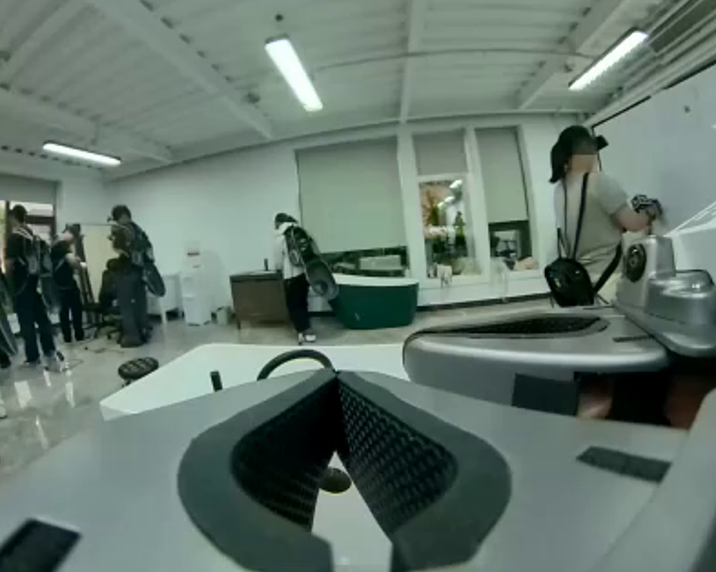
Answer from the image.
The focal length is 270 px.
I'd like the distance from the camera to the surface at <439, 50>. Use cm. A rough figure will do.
208cm

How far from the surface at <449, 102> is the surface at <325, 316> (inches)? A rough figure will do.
139in

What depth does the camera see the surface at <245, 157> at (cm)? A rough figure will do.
379cm

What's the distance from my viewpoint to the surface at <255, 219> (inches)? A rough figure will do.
156in

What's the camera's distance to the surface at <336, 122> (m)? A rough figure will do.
3.40m

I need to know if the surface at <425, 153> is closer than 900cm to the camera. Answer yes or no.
yes

